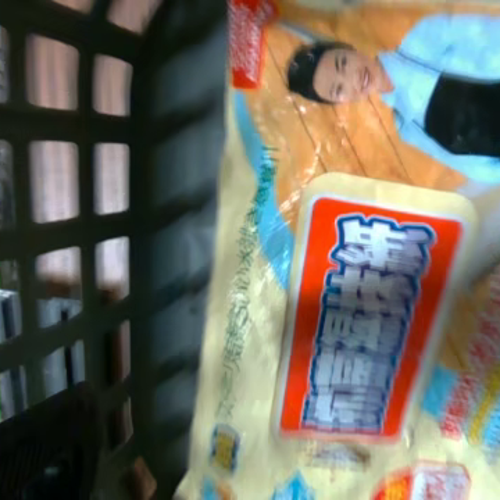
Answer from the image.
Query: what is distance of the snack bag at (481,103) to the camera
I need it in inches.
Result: approximately 4.6 in
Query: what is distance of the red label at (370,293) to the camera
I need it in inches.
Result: approximately 5.4 in
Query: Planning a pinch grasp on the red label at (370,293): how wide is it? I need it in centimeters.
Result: approximately 4.5 cm
